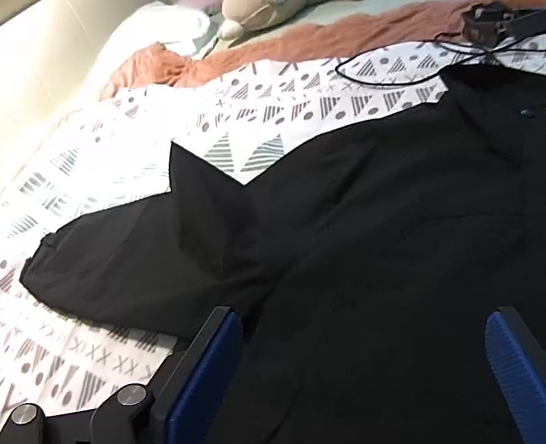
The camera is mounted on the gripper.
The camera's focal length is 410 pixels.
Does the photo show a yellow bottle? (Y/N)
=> N
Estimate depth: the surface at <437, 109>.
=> 15.7 inches
